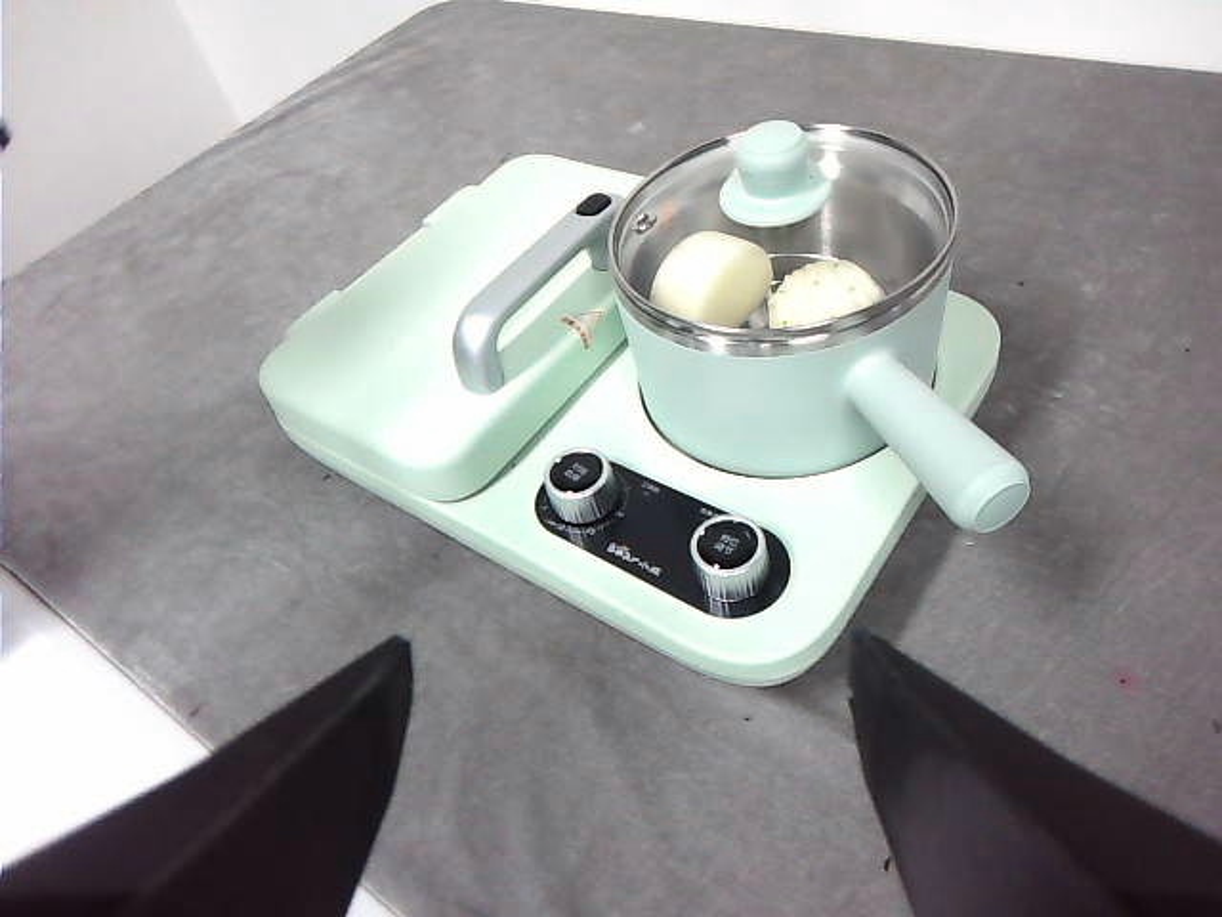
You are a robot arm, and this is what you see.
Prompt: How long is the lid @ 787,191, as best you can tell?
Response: 15.2 cm

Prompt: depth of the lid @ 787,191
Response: 37.3 cm

